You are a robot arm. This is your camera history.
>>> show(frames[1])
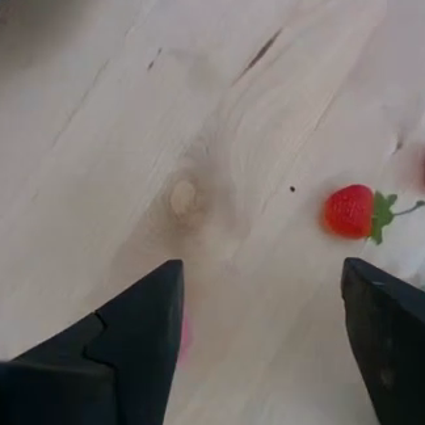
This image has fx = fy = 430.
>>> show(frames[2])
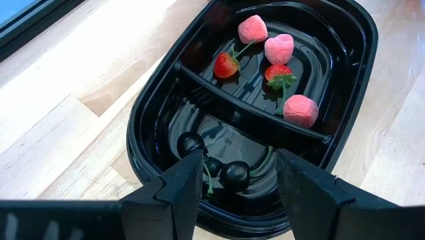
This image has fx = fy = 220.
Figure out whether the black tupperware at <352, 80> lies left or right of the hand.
Right, as far as I can tell.
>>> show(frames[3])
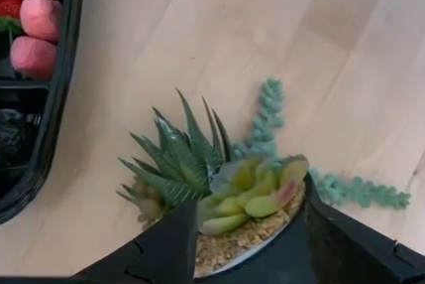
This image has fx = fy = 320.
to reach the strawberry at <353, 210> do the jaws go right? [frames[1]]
yep
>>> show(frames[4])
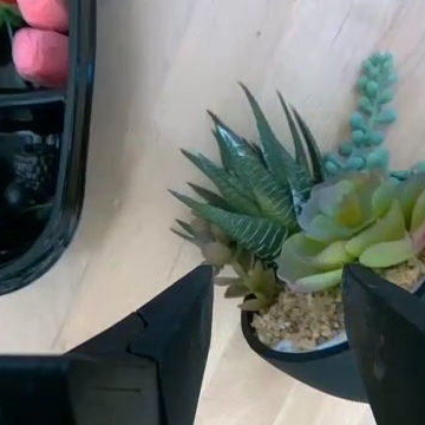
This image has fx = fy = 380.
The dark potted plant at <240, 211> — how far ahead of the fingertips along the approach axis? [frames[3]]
About 43 mm, forward only.
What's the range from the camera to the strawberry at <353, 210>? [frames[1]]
Around 206 mm.
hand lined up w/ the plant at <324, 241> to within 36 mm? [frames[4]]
yep
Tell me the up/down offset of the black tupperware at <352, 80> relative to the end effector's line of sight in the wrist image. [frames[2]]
26 mm up in the wrist view.
